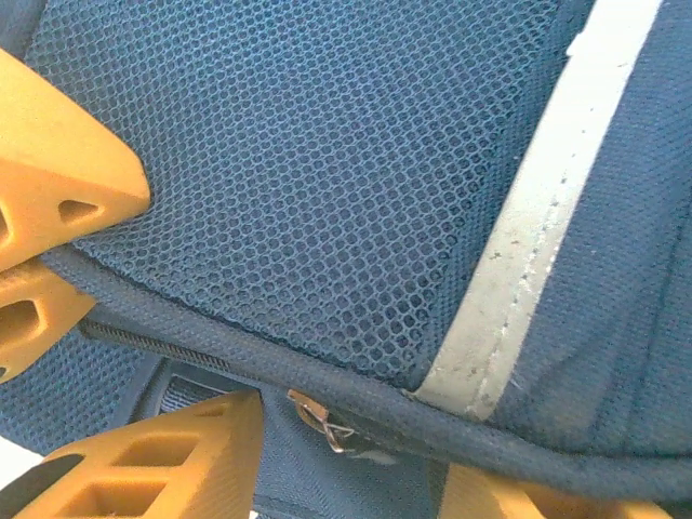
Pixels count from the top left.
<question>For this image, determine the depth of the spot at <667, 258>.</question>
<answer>0.067 metres</answer>
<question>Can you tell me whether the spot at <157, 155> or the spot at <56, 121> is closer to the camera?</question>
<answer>the spot at <56, 121></answer>
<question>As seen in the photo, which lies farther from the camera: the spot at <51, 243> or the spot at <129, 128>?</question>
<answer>the spot at <129, 128></answer>
